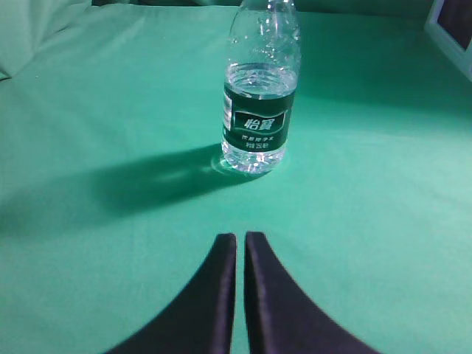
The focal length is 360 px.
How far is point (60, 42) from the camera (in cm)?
54.1
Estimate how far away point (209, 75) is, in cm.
48.7
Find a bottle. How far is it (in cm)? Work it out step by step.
Position in the image: (264, 55)
Edge pixels: (225, 83), (295, 88)
Size in pixels = sqrt((295 - 225)^2 + (88 - 83)^2) = 70 px
True size: about 5.5 cm
Depth = focal length * true size / size in pixels = 360 * 5.5 / 70 = 28.3 cm
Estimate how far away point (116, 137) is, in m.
0.37
